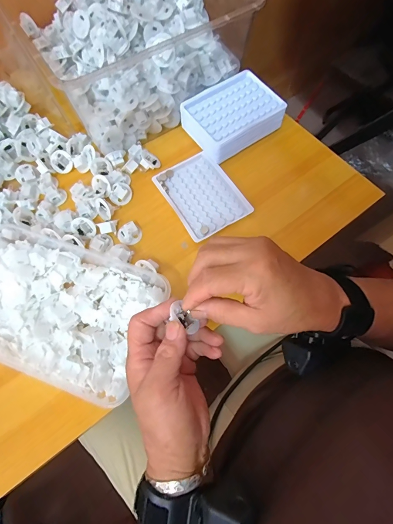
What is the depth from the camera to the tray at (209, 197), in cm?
42.7
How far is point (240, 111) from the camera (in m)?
0.432
